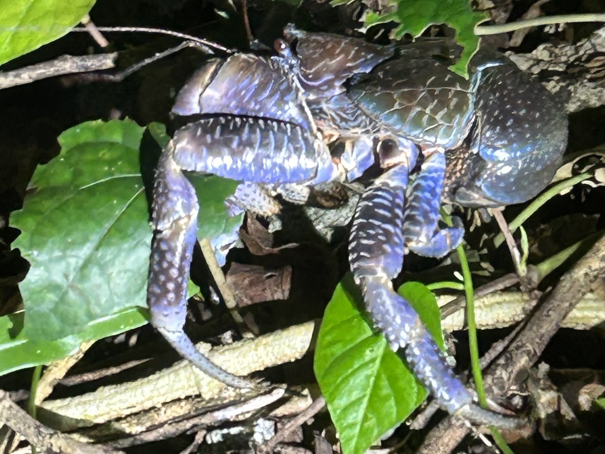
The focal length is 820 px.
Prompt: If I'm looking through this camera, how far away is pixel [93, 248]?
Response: 23.1 inches

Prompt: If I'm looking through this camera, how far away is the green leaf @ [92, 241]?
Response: 23.2 inches

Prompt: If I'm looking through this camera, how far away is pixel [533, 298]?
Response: 27.8 inches

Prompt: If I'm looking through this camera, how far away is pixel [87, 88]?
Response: 30.9 inches

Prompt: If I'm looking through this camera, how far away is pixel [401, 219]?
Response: 24.5 inches

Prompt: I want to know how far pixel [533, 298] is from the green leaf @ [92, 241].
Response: 14.6 inches

